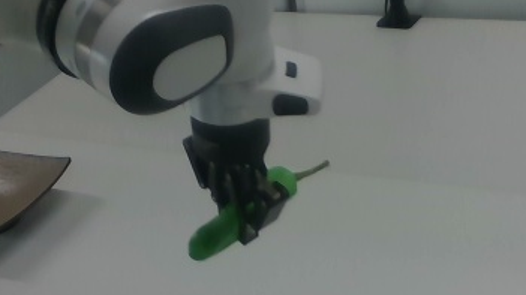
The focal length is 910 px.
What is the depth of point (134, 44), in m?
0.67
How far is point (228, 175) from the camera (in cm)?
87.5
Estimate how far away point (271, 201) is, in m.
0.86
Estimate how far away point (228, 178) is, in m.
0.88
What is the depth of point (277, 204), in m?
0.87
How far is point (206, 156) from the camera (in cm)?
85.1
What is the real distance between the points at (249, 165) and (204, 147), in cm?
4.6
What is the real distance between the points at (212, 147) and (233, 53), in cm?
11.4
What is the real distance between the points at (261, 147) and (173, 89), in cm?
16.7
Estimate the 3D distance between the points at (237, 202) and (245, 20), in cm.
21.7
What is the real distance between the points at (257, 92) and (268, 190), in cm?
11.6
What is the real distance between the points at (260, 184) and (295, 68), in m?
0.12
